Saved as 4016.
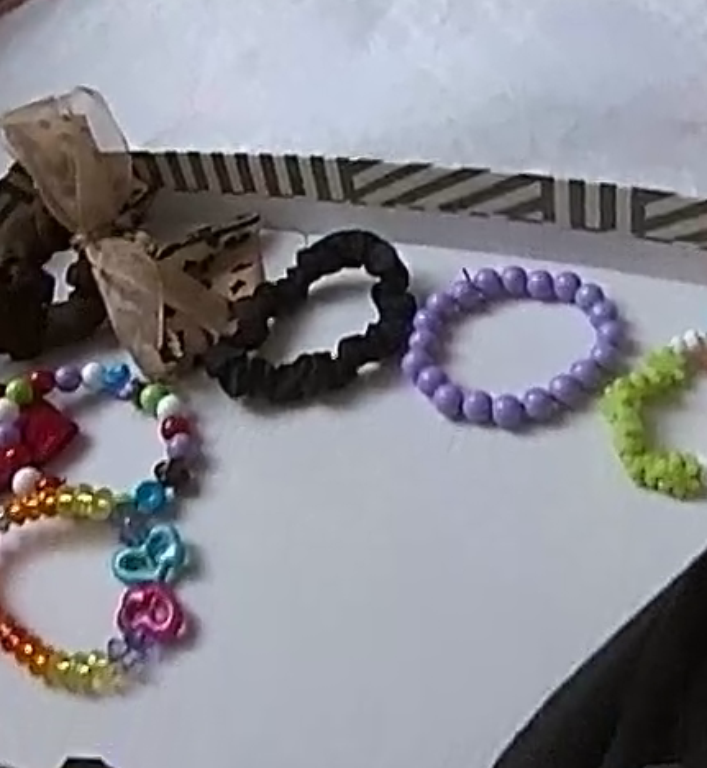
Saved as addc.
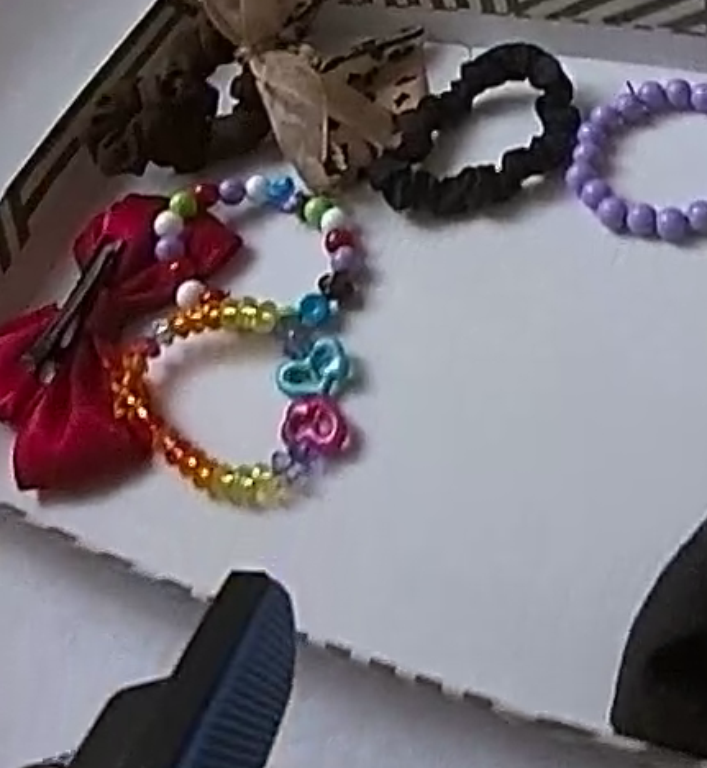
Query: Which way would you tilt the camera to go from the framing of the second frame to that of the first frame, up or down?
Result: up
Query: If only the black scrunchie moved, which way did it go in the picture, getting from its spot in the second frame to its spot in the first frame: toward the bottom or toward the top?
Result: toward the bottom
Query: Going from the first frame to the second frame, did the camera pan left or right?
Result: left
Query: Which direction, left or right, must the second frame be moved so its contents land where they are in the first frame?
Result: left
